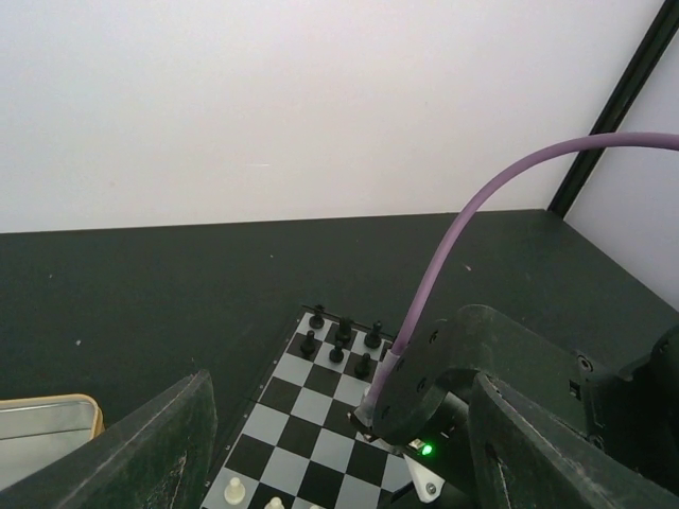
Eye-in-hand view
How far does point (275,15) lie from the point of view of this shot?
Around 48.8 centimeters
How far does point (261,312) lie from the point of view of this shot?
Around 49.1 centimeters
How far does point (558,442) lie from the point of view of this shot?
Around 6.2 centimeters
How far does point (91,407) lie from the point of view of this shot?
Around 31.9 centimeters
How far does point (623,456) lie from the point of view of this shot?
Around 14.0 centimeters
